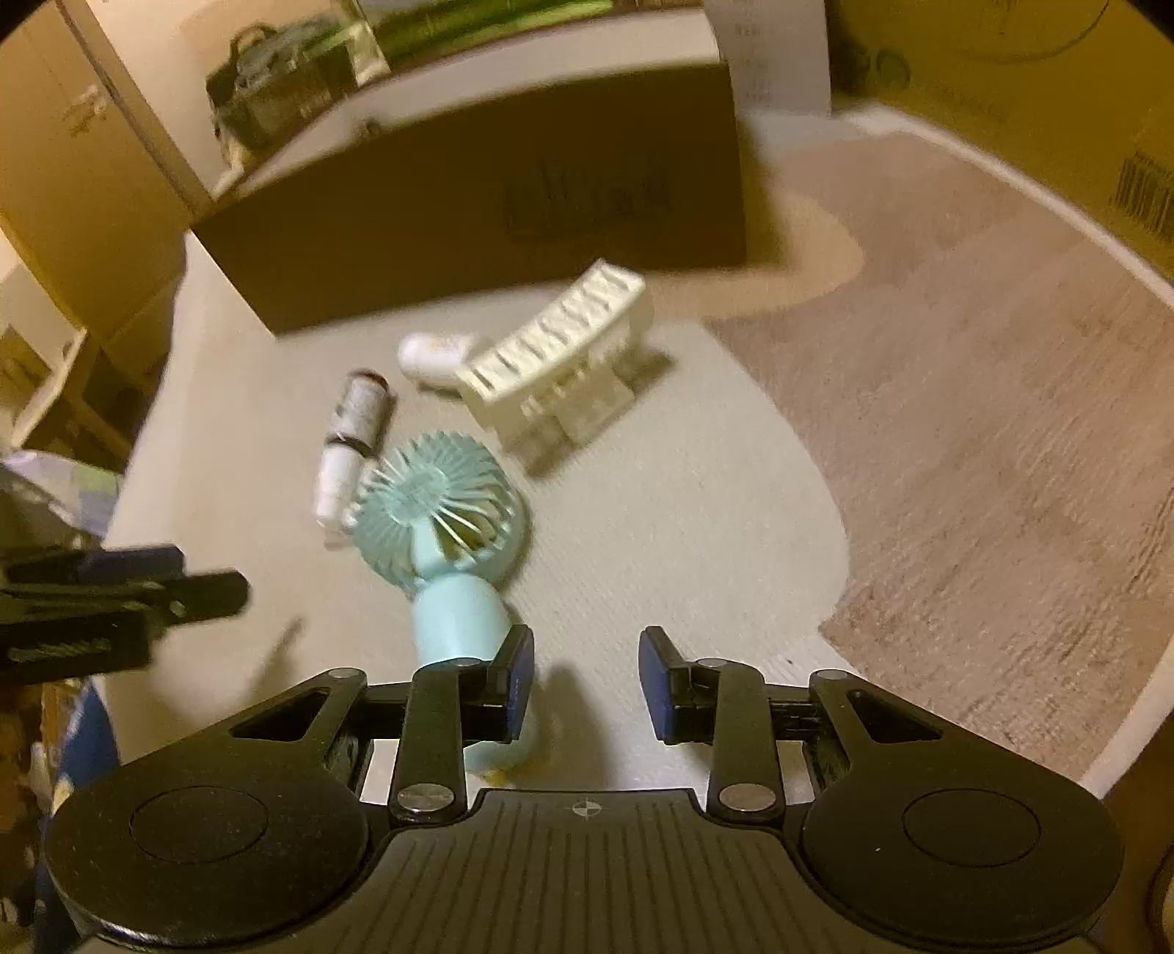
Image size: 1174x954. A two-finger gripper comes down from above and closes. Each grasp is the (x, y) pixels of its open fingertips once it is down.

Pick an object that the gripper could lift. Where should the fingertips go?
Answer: [[384, 619], [547, 488]]

